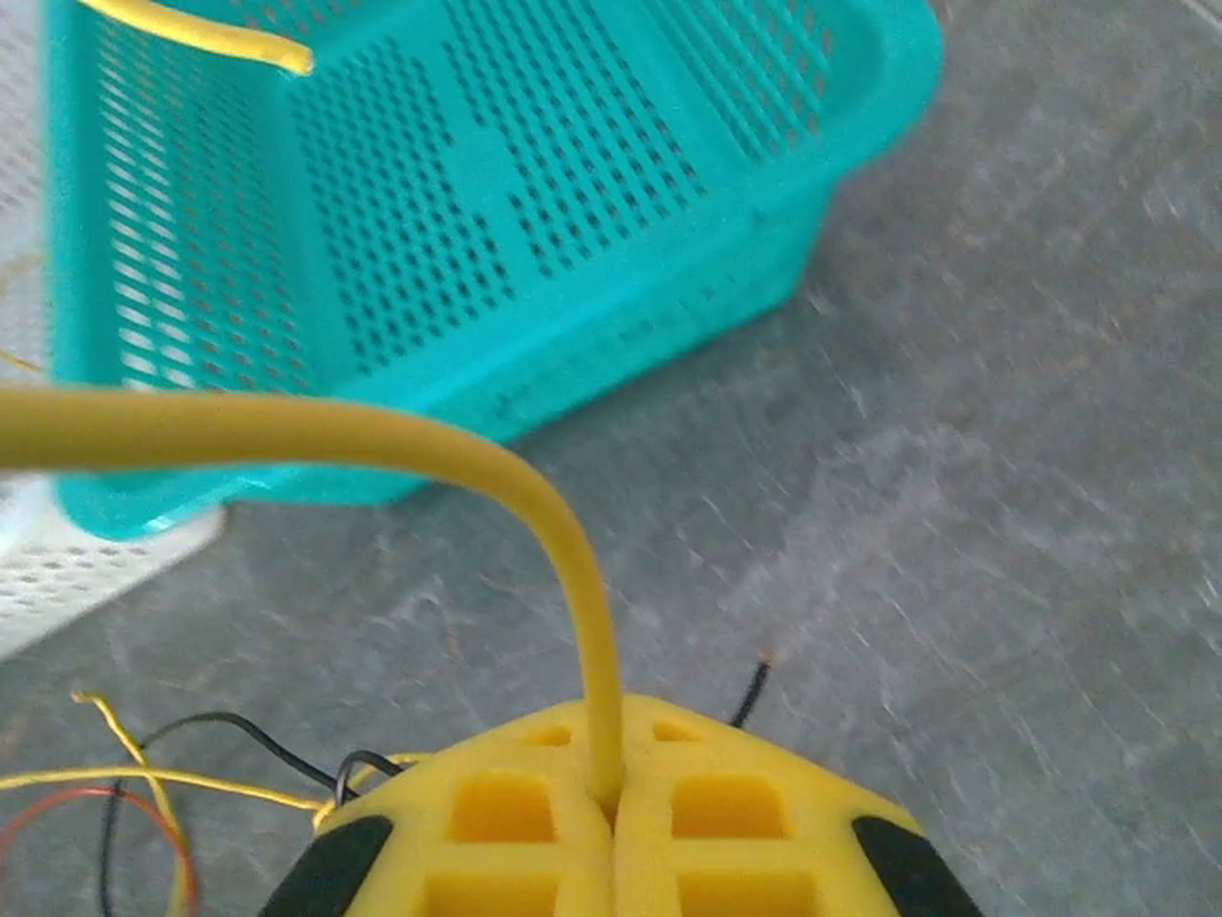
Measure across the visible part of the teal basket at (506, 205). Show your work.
Physical span ≈ 25.6 cm
Edges: (52, 220), (820, 220)
Span in the image = 820 - 52 = 768 px
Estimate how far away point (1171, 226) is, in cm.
24.5
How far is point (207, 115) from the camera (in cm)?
35.3
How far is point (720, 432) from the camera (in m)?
0.270
